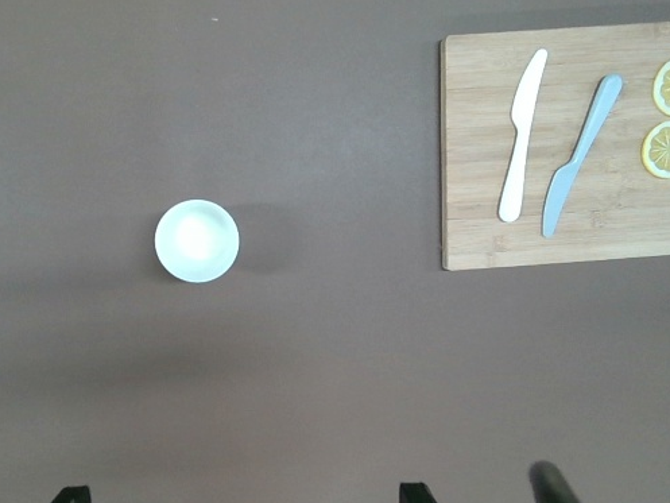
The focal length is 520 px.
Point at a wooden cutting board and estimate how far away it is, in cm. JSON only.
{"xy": [624, 212], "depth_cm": 56.3}
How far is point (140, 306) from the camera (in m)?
0.570
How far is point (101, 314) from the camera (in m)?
0.570
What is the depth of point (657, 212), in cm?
56.5
